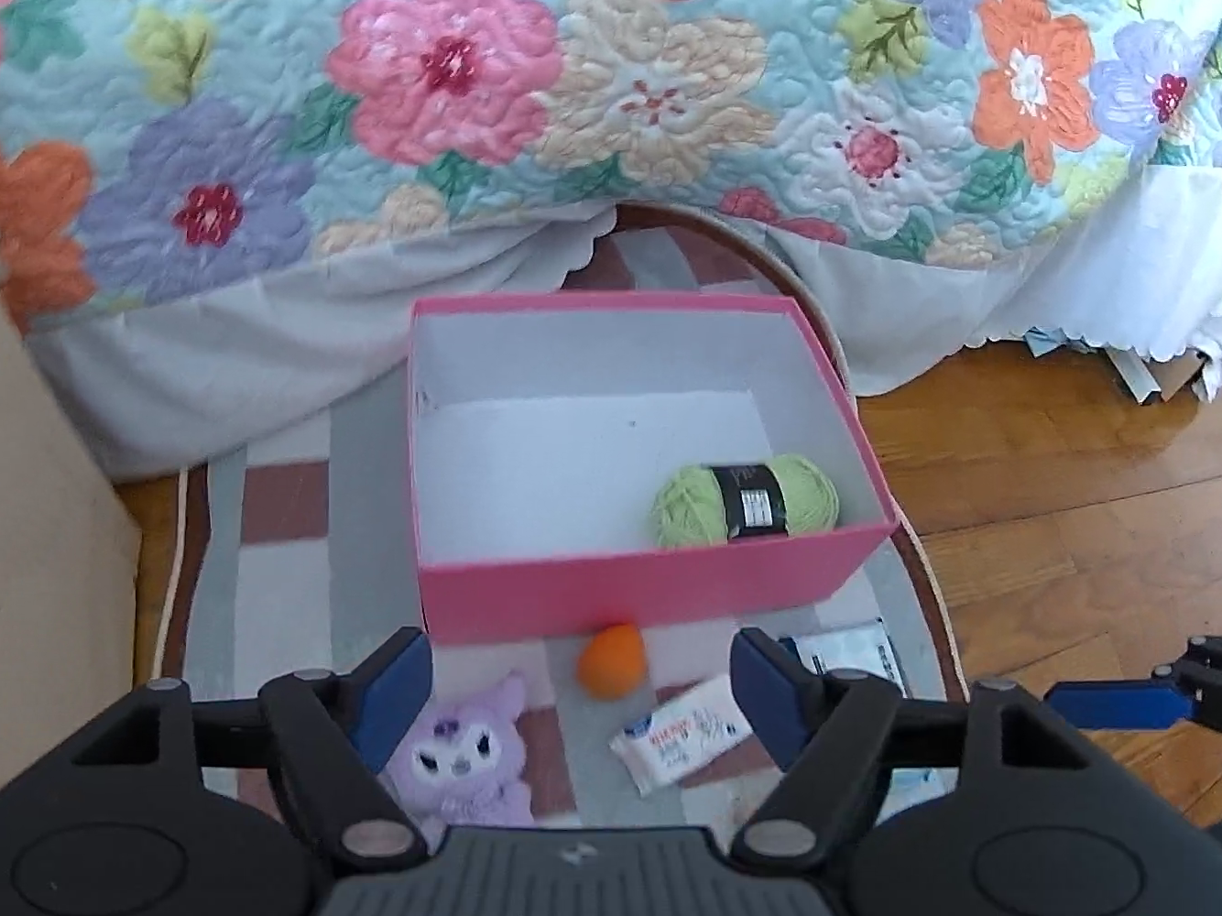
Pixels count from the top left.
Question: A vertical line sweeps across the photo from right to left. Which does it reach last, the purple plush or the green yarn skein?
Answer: The purple plush

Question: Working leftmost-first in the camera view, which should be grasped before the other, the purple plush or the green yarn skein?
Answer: The purple plush

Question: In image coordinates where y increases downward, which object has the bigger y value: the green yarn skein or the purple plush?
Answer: The purple plush

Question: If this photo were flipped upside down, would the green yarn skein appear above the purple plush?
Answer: No

